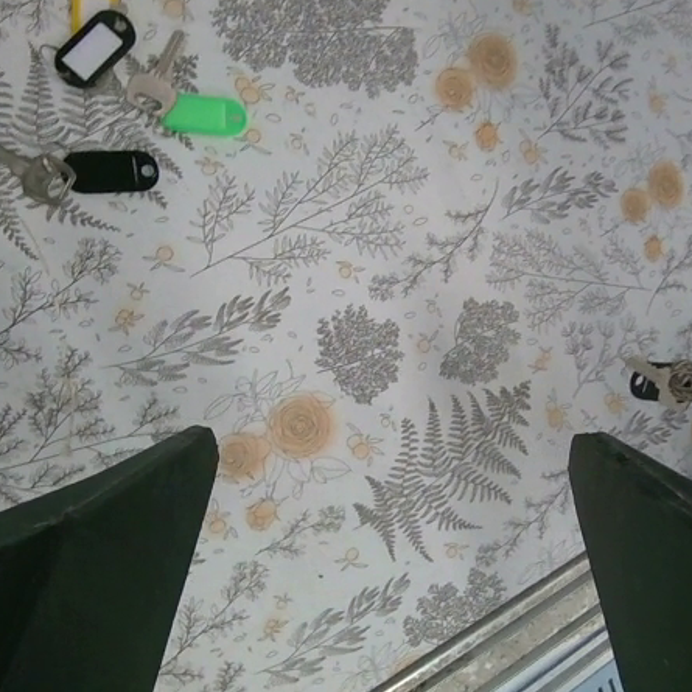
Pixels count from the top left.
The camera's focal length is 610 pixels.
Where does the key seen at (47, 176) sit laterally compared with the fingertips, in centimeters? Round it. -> 18 cm to the left to line up with the key seen at (47, 176).
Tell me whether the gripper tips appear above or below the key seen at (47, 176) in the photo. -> In the photo, the gripper tips are below the key seen at (47, 176).
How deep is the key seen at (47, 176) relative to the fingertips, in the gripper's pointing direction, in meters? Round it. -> Approximately 0.20 m.
